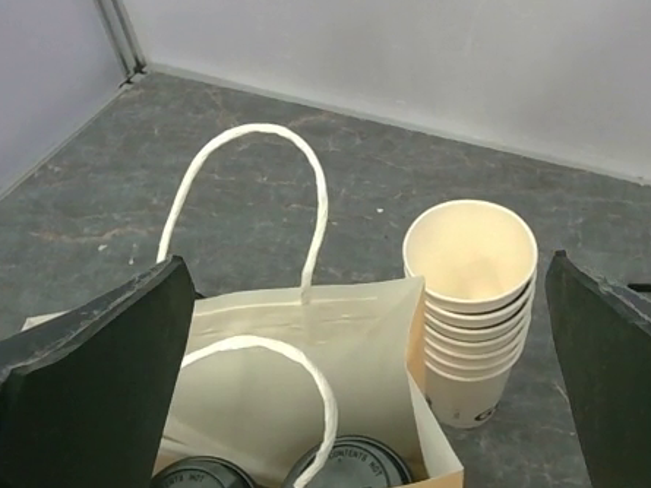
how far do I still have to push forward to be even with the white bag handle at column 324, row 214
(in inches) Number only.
4.3
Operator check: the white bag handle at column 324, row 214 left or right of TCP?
left
